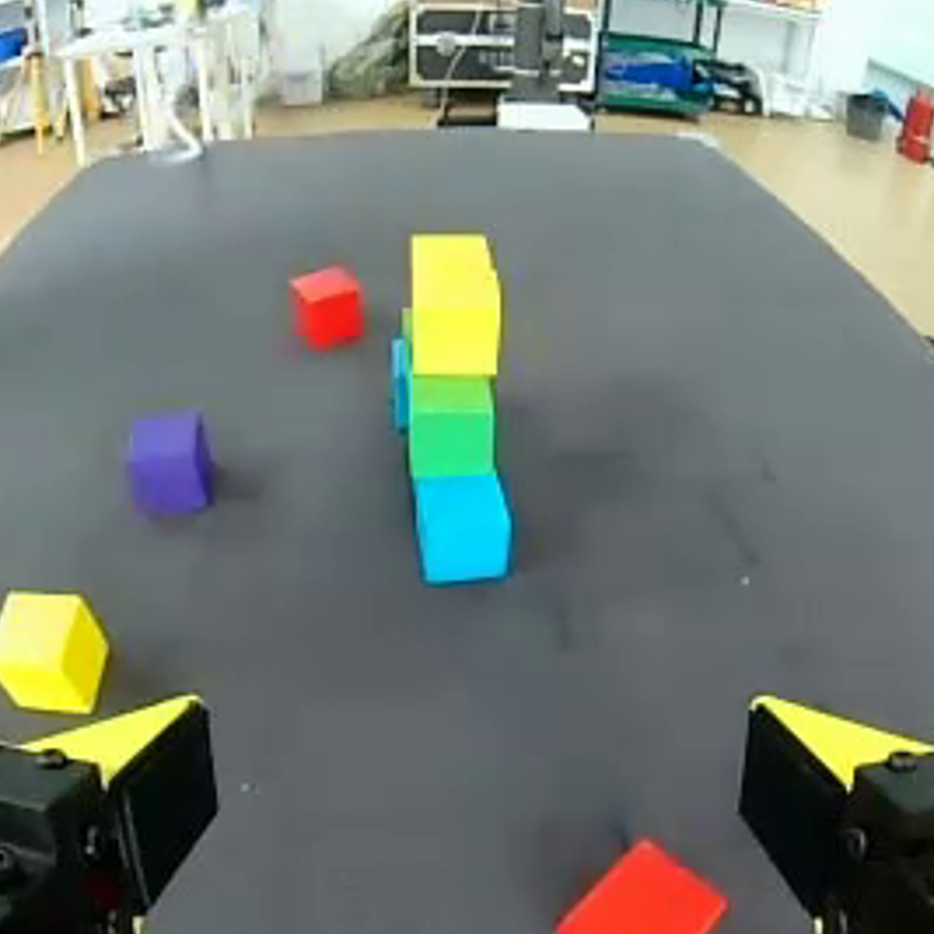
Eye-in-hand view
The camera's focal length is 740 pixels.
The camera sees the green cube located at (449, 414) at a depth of 25.9cm.
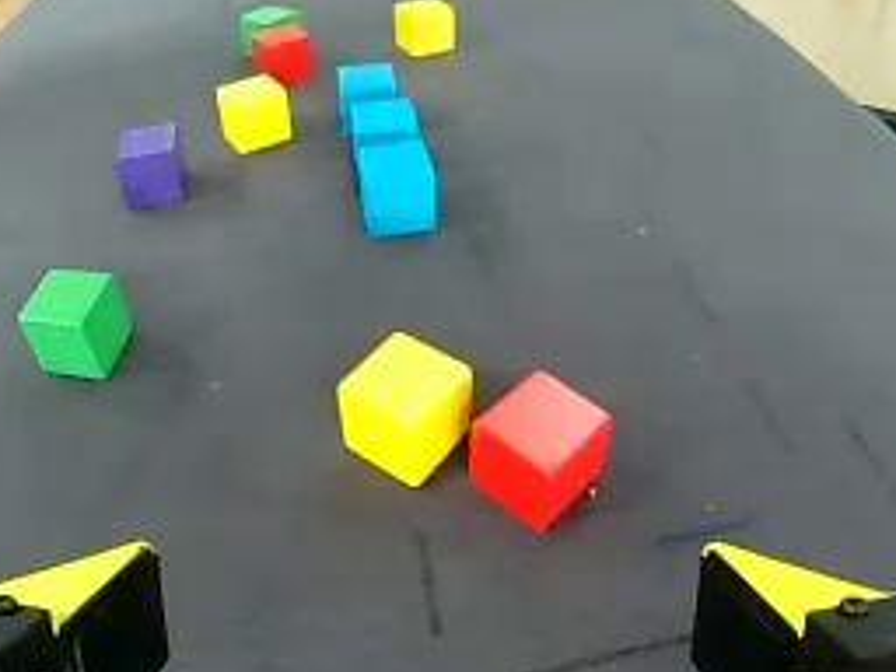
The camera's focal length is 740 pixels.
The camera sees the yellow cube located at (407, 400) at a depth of 21.5cm.
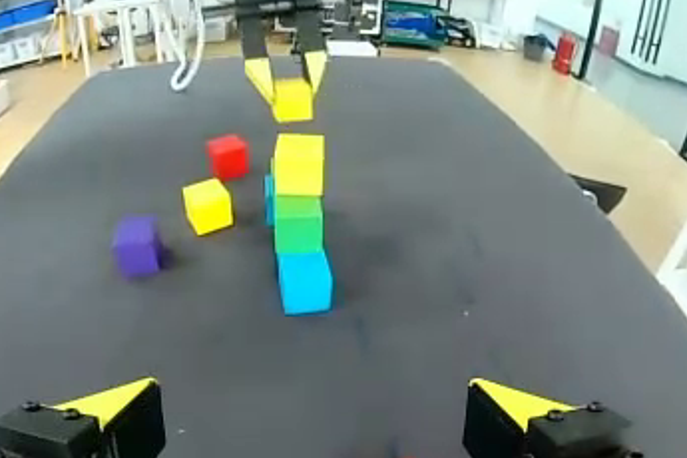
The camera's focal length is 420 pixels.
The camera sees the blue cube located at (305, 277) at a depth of 26.1cm.
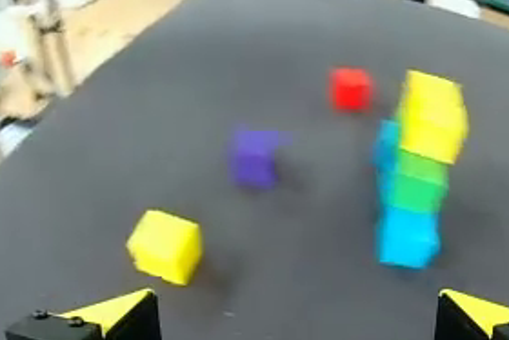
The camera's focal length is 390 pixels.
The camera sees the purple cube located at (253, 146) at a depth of 28.0cm.
